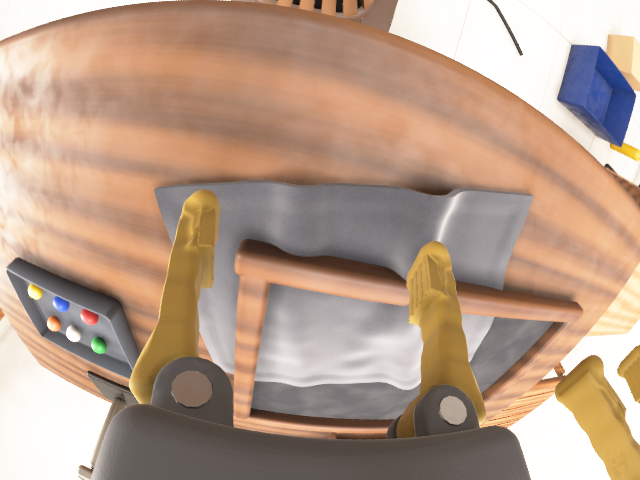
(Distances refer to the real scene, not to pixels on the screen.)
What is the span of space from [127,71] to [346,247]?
19.3cm

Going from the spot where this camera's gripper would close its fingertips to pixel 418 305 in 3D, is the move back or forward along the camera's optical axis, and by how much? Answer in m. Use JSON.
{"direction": "back", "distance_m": 0.025}

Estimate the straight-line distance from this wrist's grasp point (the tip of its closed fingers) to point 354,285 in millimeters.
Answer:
57

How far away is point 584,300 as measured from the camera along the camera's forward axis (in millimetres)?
244

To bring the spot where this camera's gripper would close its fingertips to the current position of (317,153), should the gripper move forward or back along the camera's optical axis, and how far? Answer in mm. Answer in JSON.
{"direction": "forward", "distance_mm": 23}

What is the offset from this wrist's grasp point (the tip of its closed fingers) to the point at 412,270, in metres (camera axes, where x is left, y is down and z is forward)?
(-0.048, 0.016, 0.002)

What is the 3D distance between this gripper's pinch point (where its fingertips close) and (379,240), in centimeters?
6.5

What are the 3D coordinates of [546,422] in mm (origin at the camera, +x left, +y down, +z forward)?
(-1596, 1286, 1162)

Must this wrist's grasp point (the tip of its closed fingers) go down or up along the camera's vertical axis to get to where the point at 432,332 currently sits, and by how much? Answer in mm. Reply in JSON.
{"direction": "down", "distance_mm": 36}

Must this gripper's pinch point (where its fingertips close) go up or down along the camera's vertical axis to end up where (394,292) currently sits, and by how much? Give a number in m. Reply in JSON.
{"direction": "down", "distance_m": 0.036}

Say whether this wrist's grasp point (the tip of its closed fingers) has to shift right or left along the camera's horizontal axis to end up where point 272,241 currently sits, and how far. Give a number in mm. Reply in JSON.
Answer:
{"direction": "left", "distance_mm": 32}

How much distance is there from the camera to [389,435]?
67 mm

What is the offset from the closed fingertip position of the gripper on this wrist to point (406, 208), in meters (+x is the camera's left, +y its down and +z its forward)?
(-0.054, -0.019, 0.031)

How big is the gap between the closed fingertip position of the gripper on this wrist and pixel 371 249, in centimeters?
6.6

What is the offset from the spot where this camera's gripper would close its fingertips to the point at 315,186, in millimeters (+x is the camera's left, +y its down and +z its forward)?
(3, -31, 24)

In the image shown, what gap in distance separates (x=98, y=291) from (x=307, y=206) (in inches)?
9.83

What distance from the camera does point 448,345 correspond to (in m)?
0.08

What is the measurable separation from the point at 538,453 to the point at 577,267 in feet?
7.03

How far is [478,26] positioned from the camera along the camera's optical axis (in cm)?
65.2

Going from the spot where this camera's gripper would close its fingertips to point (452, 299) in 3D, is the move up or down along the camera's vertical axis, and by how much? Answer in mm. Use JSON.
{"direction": "down", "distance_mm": 25}
